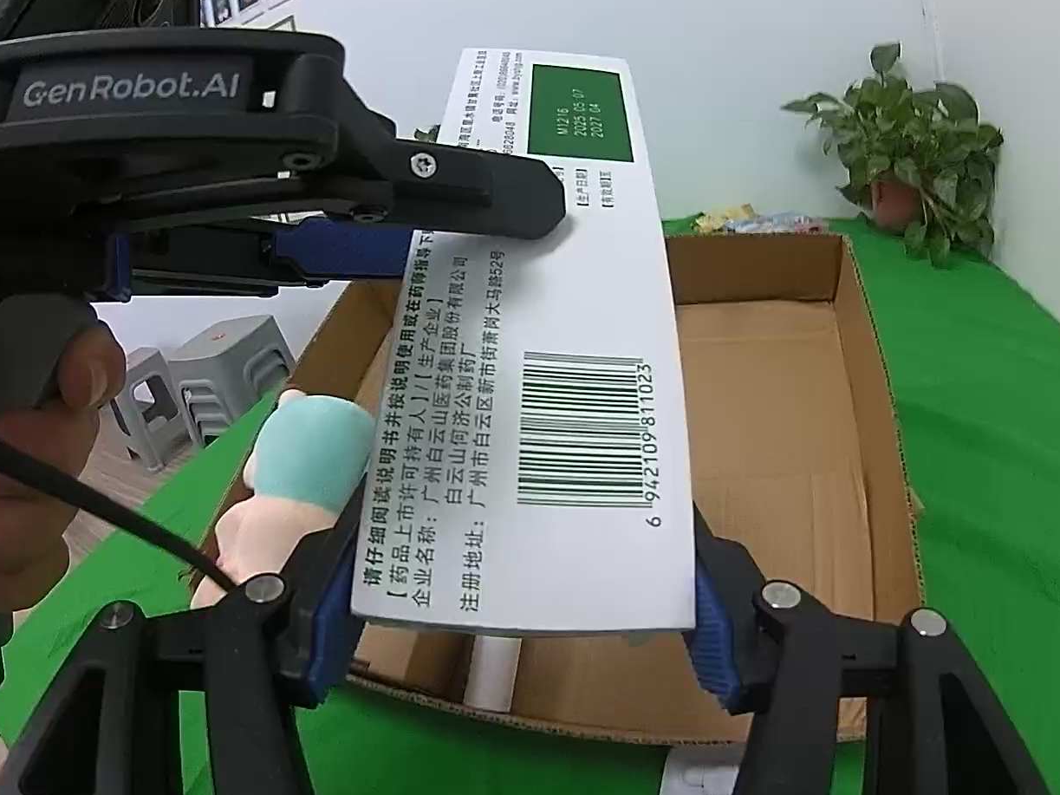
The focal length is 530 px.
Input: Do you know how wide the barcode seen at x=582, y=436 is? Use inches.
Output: 1.0 in.
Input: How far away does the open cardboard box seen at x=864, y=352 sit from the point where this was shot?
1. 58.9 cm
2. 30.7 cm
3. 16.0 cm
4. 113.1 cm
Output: 2
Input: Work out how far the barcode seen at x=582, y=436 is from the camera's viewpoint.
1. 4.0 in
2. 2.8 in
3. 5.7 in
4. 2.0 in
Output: 1
